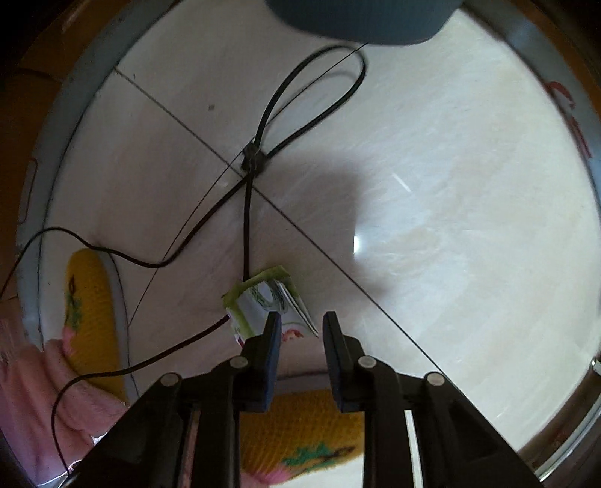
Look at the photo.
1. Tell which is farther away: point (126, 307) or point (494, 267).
point (126, 307)
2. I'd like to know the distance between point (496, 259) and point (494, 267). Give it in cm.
0.7 centimetres
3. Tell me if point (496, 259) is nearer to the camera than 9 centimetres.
no
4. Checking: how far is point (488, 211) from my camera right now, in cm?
13.2 centimetres
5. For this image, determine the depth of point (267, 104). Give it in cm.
14.2 centimetres
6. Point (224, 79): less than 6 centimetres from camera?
no
